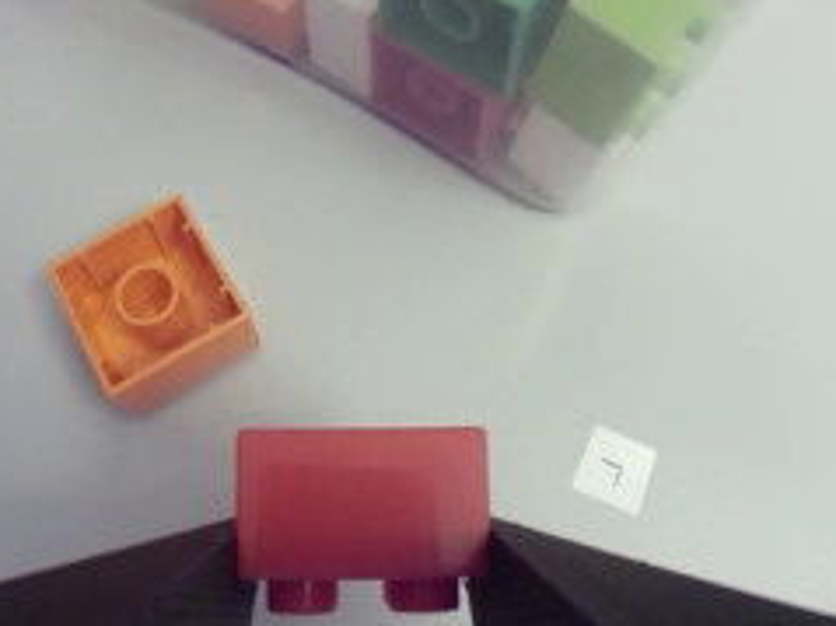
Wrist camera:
Question: ok so the red duplo brick located at (362, 508) and the orange brick located at (155, 302), which one is further away from the camera in this shot
Answer: orange brick

Question: Jaw opening for the red duplo brick located at (362, 508)? (in cm) A rough figure will do. Just the number.
Answer: 2

Question: How far is the orange brick located at (155, 302) away from the red duplo brick located at (362, 508)? (in cm) A rough figure will do. Just the number.
Answer: 8

Question: Compute the real length of the red duplo brick located at (362, 508). (in cm) A rough figure will do. Just the number.
Answer: 3

